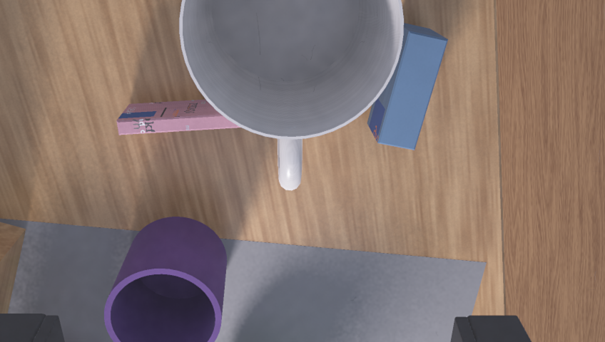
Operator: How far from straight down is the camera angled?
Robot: About 22°.
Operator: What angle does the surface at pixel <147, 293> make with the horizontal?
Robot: About 89°.
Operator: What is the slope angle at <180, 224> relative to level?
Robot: About 89°.
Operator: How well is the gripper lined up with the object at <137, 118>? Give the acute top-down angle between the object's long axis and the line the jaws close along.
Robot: About 3°.
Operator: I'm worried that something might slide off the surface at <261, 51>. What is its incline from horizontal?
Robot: About 0°.
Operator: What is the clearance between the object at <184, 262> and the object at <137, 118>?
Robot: About 5.9 cm.
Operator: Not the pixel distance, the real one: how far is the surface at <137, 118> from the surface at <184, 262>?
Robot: About 7.4 cm.
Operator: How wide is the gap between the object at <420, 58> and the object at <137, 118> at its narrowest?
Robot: About 6.7 cm.
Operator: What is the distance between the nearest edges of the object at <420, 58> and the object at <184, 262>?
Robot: About 10.6 cm.
